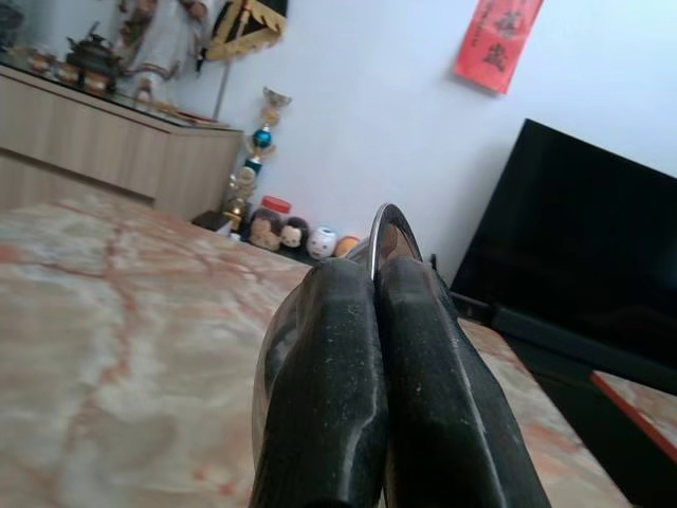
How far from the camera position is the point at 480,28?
137.1cm

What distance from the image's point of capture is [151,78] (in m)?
1.270

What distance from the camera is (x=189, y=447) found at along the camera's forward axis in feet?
1.056

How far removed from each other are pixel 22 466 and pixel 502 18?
62.16 inches

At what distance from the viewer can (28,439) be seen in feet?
0.922

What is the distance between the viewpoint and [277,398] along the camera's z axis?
0.060 meters

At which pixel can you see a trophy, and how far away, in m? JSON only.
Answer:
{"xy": [262, 139], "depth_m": 1.461}

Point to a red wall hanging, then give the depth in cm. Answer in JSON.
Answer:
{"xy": [497, 37], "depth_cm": 137.7}

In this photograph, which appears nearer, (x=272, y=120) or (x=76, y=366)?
(x=76, y=366)

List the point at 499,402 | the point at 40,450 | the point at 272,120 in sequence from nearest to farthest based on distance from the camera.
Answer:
the point at 499,402
the point at 40,450
the point at 272,120

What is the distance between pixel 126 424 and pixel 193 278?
302mm

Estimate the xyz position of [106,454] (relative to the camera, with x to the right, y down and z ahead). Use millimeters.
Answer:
(-158, 136, 290)

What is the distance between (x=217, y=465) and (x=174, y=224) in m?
0.570

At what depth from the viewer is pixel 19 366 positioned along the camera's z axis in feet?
1.109

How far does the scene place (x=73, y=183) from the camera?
98.0cm

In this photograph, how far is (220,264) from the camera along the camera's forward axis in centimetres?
69.7

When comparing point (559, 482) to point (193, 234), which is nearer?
point (559, 482)

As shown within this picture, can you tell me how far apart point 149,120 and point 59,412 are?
784 mm

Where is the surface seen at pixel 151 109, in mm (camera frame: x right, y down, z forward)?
(-467, -358, 1064)
